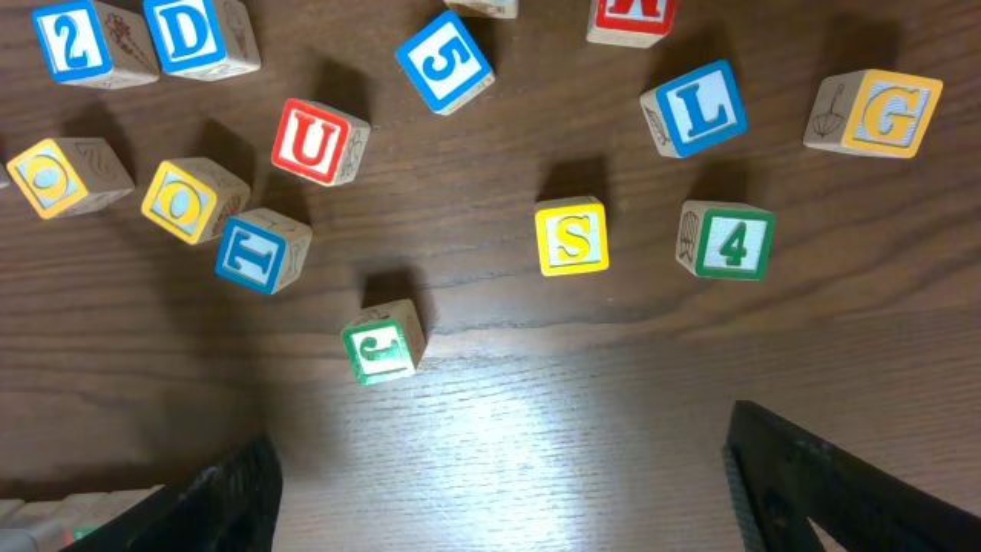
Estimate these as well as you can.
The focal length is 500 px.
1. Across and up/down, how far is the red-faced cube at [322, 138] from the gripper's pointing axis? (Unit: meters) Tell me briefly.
The gripper should go 0.072 m left and 0.035 m up.
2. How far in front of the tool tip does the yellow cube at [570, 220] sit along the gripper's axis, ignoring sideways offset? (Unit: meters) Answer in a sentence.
The axial distance from the jaws to the yellow cube at [570, 220] is 0.135 m.
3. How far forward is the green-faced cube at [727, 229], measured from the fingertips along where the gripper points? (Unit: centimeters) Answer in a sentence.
Moving straight along its axis, the tool tip reaches the level of the green-faced cube at [727, 229] after 13.0 cm.
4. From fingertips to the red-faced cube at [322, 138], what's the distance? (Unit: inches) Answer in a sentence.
The straight-line distance between the gripper tips and the red-faced cube at [322, 138] is 6.6 in.
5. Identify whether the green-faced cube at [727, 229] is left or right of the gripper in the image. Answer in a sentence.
To grasp the green-faced cube at [727, 229], the jaws have to slide right.
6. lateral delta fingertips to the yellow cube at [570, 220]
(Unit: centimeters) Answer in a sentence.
The arm's lateral step to align the jaws with the yellow cube at [570, 220] is 3.6 cm right.
